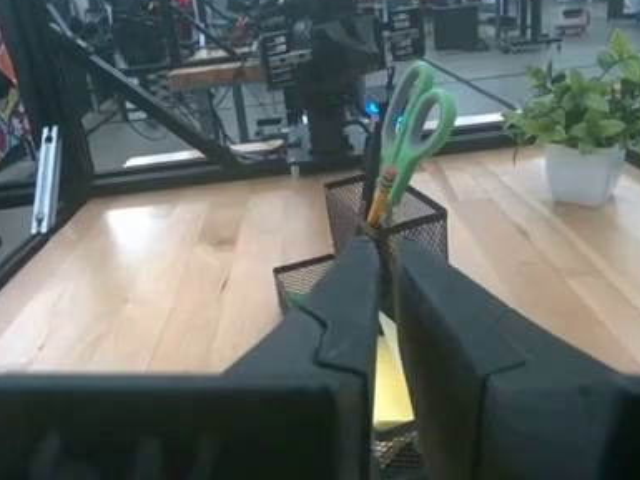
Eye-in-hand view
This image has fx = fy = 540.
Query: Which way should I jog the tool to line it up with the pencil at (389, 175), left or right?
Result: I'm going with right.
